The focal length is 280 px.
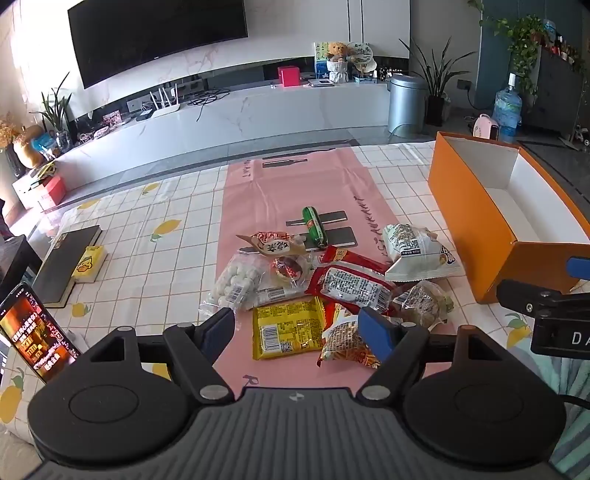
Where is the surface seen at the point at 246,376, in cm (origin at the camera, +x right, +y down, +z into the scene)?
(-5.4, 13.9, 27.0)

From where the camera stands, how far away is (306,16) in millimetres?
1333

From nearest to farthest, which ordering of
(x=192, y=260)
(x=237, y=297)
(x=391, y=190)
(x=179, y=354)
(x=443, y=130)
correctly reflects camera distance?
(x=179, y=354) → (x=237, y=297) → (x=192, y=260) → (x=391, y=190) → (x=443, y=130)

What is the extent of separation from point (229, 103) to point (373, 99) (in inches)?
37.01

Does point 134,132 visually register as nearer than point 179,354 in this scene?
No

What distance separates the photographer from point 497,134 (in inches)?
52.53

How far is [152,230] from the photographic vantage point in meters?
0.463

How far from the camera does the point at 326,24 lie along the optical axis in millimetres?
1386

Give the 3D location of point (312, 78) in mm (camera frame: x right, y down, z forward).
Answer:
(110, -1174, 1651)

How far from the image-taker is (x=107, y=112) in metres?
1.516

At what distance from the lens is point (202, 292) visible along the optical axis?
0.357 meters

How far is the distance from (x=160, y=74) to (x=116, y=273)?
67.52 inches

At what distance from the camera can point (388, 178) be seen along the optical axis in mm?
517

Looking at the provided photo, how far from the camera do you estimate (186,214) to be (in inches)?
19.11

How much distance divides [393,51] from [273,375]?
2.159 metres

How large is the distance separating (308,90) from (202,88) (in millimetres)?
736

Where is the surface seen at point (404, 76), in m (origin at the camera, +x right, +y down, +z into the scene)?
(0.686, -1.081, 1.403)

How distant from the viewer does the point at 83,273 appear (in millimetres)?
371

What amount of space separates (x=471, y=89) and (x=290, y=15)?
167.4 centimetres

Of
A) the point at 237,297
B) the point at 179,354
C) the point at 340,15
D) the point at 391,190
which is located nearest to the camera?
the point at 179,354

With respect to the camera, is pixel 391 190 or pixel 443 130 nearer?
pixel 391 190

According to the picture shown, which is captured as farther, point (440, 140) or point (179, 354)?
point (440, 140)

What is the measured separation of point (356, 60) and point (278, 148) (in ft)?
2.846
